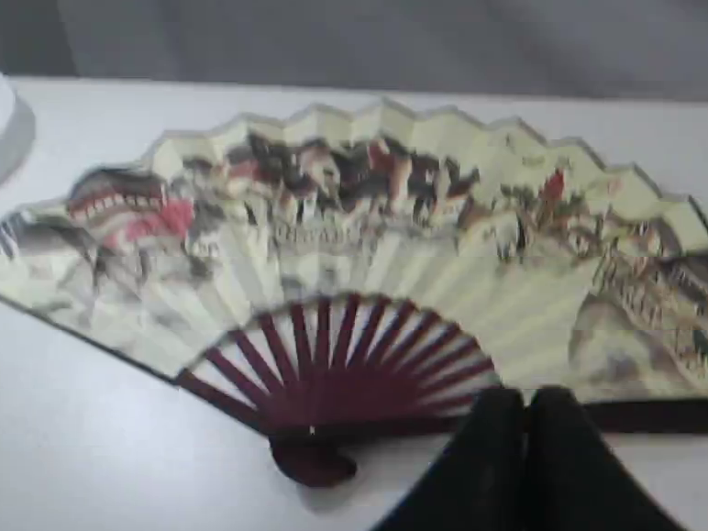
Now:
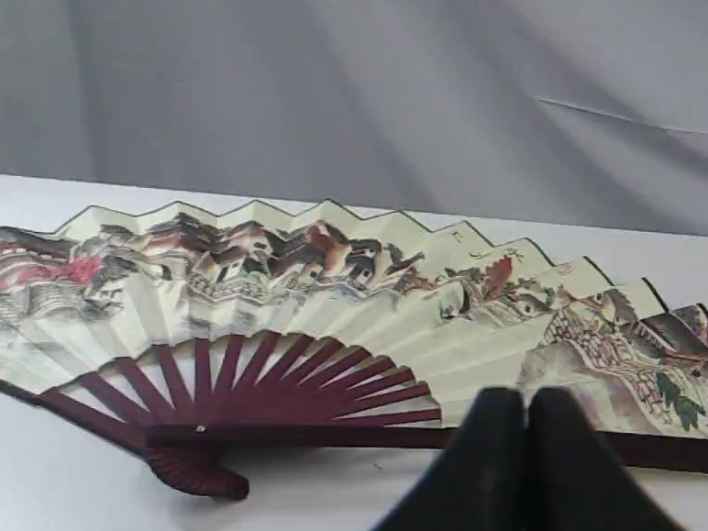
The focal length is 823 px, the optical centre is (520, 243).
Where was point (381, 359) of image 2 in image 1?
[450, 325]
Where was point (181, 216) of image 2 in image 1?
[251, 137]
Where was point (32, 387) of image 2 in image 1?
[168, 369]
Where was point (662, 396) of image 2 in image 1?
[697, 351]
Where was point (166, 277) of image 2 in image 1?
[252, 222]
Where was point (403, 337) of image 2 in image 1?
[466, 292]
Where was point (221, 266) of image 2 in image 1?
[297, 200]
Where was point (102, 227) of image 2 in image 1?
[183, 162]
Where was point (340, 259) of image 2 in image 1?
[403, 184]
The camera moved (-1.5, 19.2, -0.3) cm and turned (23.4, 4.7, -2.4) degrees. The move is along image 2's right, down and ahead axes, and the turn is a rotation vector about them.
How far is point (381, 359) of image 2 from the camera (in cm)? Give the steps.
Same point in image 1: (450, 325)
Lens distortion: small
With the camera's turn undone = (450, 325) rotated by (-23.4, -4.7, 2.4) degrees = (354, 699)
Disparity in y = 699 − 359 = 340 px
Pixels from centre = 699 − 243 = 456 px
Depth = (focal length × move down − pixels from centre × move ahead) / disparity = (823 × 19.2 − 456 × (-0.3)) / 340 = (15801.6 − (-136.8)) / 340 = 15938.4 / 340 = 46.9 cm
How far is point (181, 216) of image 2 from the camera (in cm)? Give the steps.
Same point in image 1: (251, 137)
Lens distortion: small
With the camera's turn undone = (251, 137) rotated by (-23.4, -4.7, 2.4) degrees = (162, 468)
Disparity in y = 468 − 216 = 252 px
Pixels from centre = 468 − 243 = 225 px
Depth = (focal length × move down − pixels from centre × move ahead) / disparity = (823 × 19.2 − 225 × (-0.3)) / 252 = (15801.6 − (-67.5)) / 252 = 15869.1 / 252 = 63.0 cm
